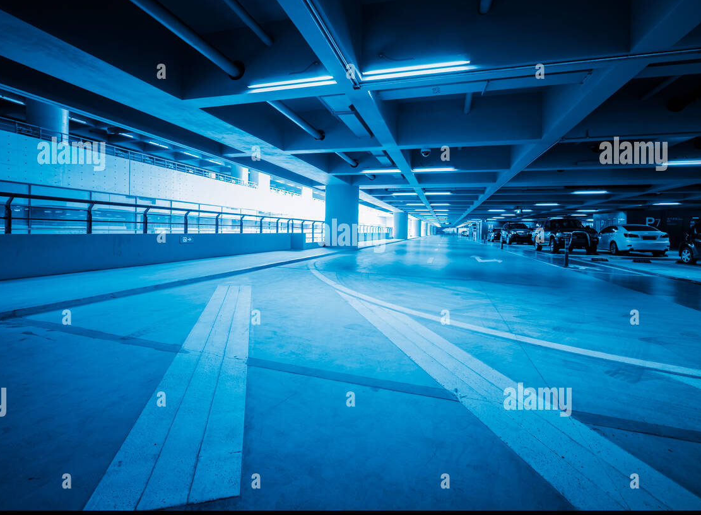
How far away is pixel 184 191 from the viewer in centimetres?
2235

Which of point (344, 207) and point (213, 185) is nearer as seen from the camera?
point (344, 207)

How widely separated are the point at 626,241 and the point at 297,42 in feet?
62.2

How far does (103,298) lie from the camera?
17.2 ft

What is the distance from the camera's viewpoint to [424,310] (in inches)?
202

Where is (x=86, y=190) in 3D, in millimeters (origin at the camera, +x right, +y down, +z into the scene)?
(-11784, -2963, 14165)

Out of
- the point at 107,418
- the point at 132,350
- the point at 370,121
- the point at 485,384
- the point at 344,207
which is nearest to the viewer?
the point at 107,418

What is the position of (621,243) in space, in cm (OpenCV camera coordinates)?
(1463, -75, 1690)

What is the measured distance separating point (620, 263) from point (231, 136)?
16144 millimetres

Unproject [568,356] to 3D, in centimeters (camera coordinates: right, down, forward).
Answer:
(226, 103, 322)

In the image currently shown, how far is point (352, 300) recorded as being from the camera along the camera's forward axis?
5.77 meters

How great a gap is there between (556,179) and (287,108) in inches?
531

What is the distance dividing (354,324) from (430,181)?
14081mm

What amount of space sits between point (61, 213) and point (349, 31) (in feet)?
60.0

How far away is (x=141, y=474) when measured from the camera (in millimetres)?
1575

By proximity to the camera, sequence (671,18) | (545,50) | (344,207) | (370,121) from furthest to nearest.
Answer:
(344,207) > (370,121) > (545,50) > (671,18)

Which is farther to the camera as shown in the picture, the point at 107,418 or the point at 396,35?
the point at 396,35

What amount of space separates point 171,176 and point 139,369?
870 inches

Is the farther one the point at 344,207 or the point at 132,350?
the point at 344,207

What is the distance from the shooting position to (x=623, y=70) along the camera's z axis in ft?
17.8

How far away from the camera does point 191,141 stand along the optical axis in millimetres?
11124

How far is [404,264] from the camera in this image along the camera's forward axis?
1254cm

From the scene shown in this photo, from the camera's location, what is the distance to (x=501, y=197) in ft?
76.2
